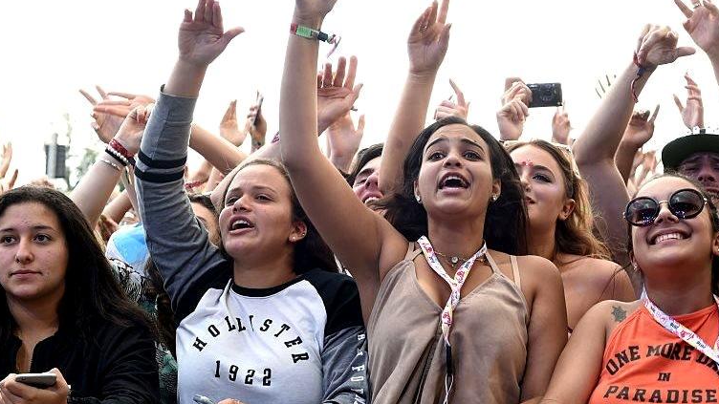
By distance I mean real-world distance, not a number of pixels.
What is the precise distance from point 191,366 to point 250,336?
19 centimetres

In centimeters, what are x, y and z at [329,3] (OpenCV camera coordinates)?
(-9, -59, 319)

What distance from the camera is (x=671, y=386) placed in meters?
2.72

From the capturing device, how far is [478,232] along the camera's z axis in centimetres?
323

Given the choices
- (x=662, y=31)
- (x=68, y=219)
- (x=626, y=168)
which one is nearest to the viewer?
(x=68, y=219)

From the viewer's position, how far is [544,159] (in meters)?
3.91

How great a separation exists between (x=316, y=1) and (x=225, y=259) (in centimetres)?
91

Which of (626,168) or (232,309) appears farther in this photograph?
(626,168)

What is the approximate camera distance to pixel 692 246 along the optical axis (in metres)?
3.00

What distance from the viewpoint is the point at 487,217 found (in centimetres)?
347

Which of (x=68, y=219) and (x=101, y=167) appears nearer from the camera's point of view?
(x=68, y=219)

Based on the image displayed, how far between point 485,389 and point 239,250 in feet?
3.09

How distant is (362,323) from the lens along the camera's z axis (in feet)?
10.5

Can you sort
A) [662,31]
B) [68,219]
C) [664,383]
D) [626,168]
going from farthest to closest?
[626,168] → [662,31] → [68,219] → [664,383]

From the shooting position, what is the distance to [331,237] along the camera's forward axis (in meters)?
3.11

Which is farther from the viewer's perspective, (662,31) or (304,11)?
(662,31)

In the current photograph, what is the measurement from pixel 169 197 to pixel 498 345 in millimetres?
1177

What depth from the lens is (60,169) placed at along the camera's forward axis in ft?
47.8

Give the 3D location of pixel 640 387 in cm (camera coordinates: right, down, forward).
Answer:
(72, 48, 275)

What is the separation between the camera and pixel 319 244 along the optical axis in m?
3.54

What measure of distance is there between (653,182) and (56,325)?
1820 mm

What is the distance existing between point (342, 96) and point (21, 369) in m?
1.90

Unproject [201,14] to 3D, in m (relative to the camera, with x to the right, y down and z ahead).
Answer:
(-0.50, -0.60, 3.41)
